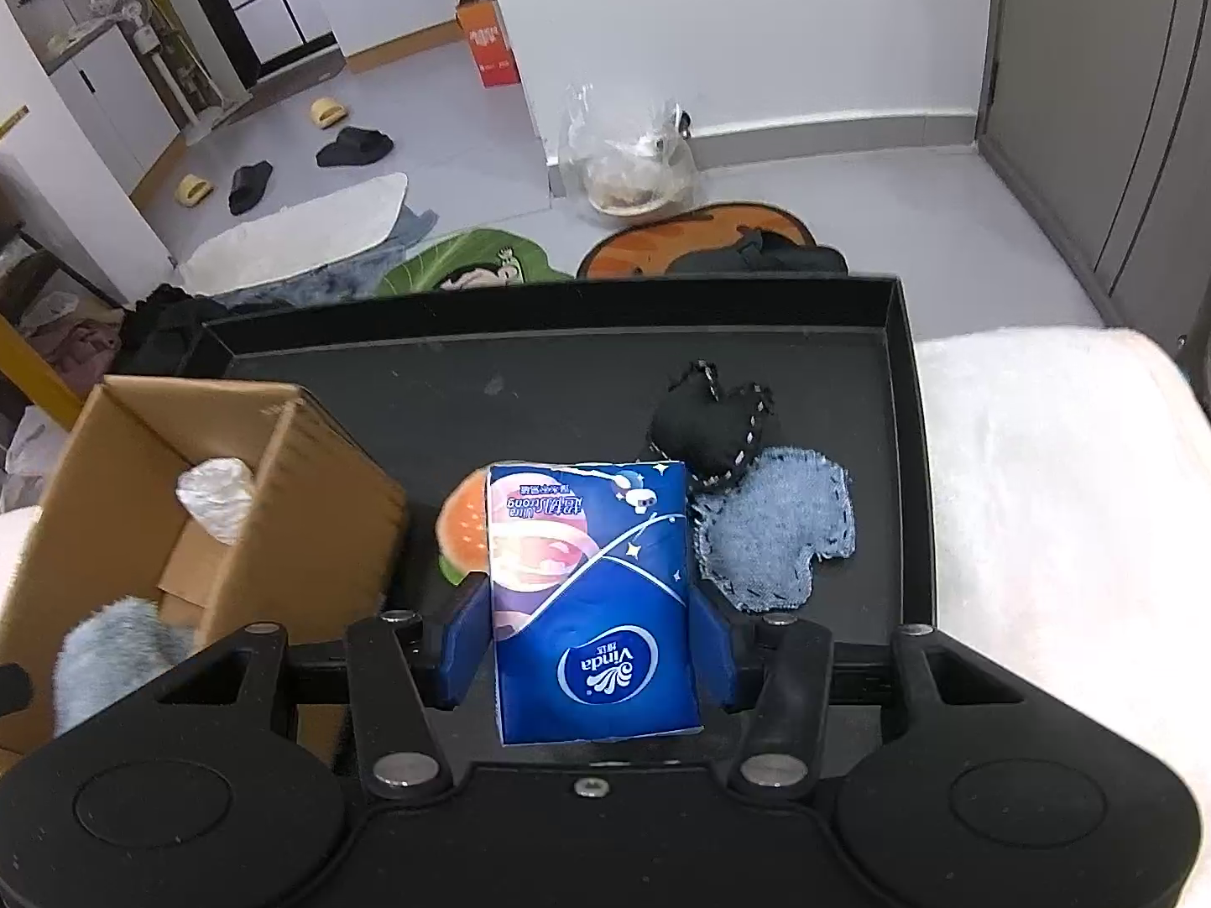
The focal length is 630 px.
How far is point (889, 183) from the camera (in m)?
1.036
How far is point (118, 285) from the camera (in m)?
1.237
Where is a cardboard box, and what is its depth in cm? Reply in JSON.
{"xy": [122, 490], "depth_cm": 25.6}
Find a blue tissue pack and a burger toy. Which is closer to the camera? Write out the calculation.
Blue tissue pack: pixel (592, 599), depth ≈ 13.3 cm
Burger toy: pixel (462, 531), depth ≈ 23.6 cm
Compare the depths: 13.3 < 23.6
Closer: blue tissue pack
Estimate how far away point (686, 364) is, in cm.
28.3
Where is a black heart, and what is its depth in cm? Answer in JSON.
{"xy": [707, 422], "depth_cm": 24.5}
